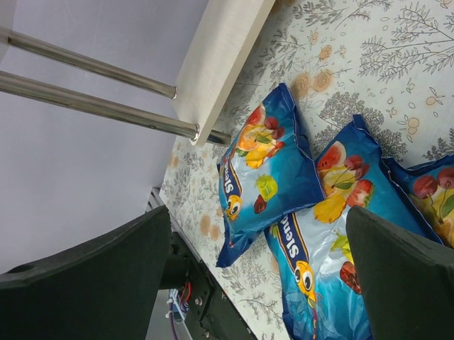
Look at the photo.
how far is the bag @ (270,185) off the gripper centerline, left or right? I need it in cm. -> Right 1.4 centimeters.
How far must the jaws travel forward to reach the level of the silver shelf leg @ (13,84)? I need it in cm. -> 22.9 centimeters.
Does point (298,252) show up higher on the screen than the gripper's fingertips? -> No.
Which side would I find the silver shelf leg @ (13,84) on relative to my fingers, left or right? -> Left.
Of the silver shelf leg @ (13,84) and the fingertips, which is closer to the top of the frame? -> The silver shelf leg @ (13,84).
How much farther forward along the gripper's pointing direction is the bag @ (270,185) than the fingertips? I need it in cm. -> 14.6 centimeters.
